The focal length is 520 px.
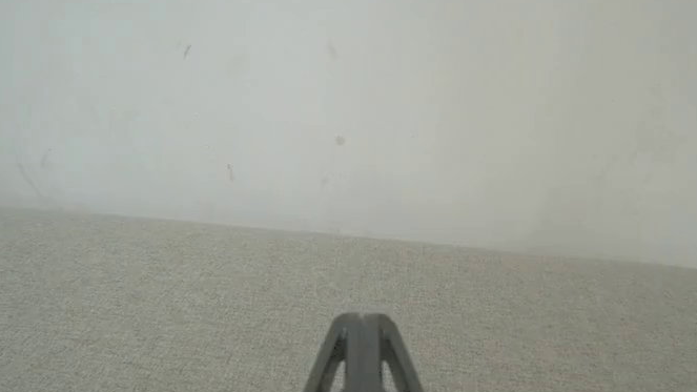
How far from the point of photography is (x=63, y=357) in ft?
0.986

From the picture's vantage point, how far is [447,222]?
0.593 m

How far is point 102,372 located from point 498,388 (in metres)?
0.230

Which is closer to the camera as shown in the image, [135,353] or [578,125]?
[135,353]

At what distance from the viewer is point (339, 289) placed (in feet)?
1.243

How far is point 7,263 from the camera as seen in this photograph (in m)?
0.398

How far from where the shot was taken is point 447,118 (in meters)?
0.543

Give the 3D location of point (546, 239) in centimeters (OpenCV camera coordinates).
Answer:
(22.5, 5.0, 58.3)

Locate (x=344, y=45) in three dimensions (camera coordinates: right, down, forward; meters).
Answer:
(-0.004, -0.144, 0.528)

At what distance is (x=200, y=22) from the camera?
0.539 m

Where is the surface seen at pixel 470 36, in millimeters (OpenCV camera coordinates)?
(115, -148, 506)

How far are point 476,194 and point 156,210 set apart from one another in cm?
38.7

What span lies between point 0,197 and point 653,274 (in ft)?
2.481

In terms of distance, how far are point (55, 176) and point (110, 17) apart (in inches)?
8.76

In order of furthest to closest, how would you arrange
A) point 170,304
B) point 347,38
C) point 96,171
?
point 96,171 → point 347,38 → point 170,304

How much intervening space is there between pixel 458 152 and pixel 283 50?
207 millimetres

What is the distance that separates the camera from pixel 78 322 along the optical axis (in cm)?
33.3

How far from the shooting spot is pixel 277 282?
0.387m

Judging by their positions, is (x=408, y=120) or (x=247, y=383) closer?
(x=247, y=383)

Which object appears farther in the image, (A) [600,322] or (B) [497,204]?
(B) [497,204]

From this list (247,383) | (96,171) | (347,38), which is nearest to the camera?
(247,383)

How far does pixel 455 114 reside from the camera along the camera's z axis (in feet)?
1.771

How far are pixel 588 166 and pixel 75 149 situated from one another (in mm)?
580
